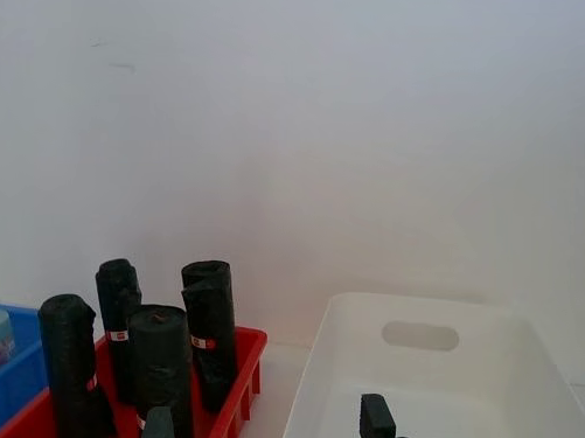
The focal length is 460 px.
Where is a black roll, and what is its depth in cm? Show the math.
Pixel: (83, 414)
Edges: (50, 384), (94, 376)
Size in the image = √((94 - 50)² + (384 - 376)²) = 45 px
True size ≈ 3.5 cm
Depth = focal length · true size / size in the image = 460 · 3.5 / 45 = 35.8 cm
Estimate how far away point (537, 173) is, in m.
0.460
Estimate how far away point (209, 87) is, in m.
0.523
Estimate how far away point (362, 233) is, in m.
0.537
